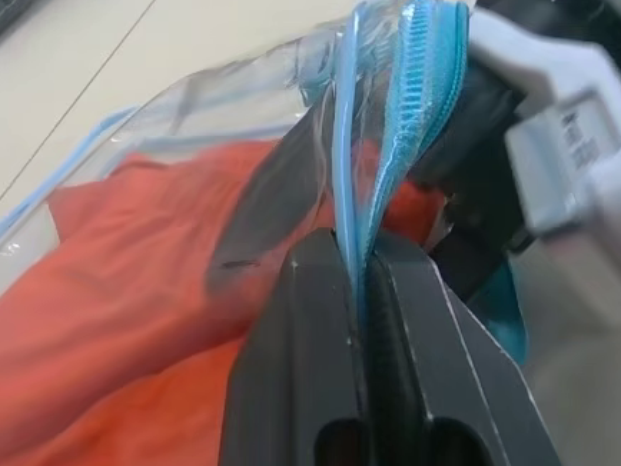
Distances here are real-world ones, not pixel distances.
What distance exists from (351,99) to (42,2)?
55.5 centimetres

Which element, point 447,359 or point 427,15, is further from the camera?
point 427,15

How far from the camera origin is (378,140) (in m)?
0.098

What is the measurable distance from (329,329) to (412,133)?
0.044 metres

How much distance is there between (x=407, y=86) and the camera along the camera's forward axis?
0.100 m

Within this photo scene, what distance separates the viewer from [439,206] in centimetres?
17.0

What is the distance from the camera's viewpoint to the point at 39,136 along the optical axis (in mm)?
372

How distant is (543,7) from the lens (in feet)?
0.523

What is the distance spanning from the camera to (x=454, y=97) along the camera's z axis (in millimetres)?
104

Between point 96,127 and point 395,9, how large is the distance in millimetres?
300

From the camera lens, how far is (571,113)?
0.392ft

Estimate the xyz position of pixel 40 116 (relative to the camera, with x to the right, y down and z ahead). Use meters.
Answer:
(-0.193, -0.083, 0.390)

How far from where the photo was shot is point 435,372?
0.062m

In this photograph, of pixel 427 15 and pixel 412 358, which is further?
pixel 427 15

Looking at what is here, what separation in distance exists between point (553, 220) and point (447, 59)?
0.124 ft

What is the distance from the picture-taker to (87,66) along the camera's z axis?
42.9cm

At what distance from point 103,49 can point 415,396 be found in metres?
0.455

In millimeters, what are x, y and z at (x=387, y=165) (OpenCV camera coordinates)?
(13, -11, 94)

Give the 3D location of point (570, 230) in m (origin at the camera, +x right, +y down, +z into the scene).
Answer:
(0.050, 0.000, 0.111)

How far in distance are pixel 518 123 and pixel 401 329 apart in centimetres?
9.5
